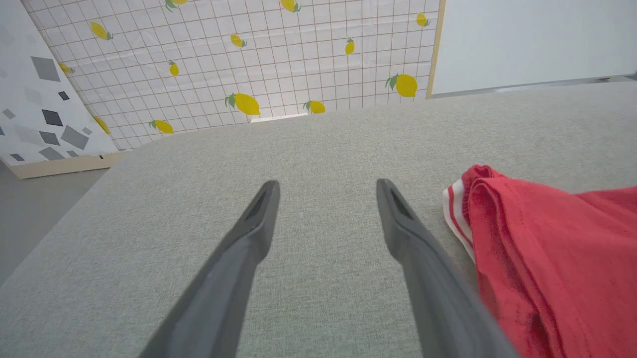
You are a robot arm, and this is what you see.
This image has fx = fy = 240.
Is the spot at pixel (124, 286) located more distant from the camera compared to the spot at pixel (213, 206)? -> No
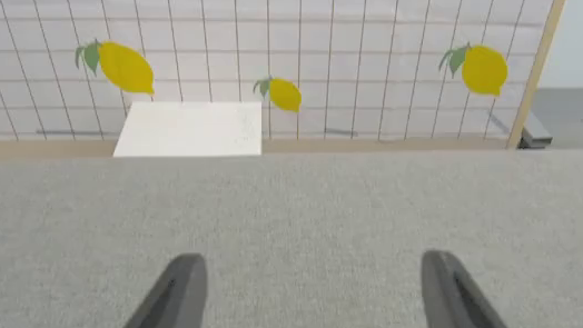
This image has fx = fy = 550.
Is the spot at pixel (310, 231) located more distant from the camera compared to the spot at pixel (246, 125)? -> No
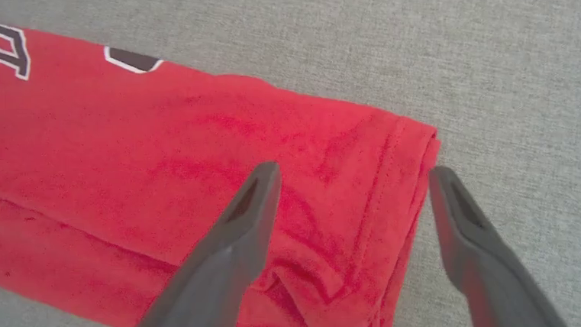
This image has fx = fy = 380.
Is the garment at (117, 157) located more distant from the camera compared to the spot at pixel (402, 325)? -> Yes
